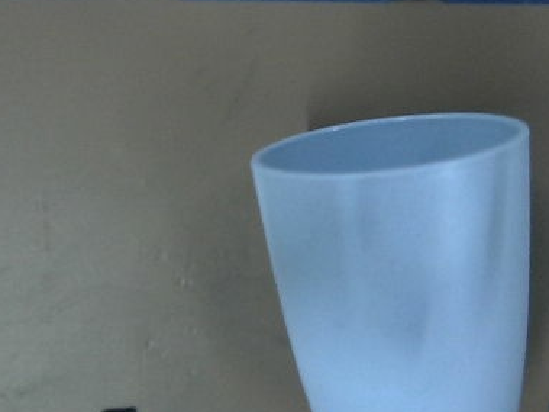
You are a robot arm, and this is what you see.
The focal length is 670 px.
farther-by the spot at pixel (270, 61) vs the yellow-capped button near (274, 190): no yellow-capped button visible
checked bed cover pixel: checked bed cover not found
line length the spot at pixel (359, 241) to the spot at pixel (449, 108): 8.4 centimeters
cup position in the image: (403, 321)
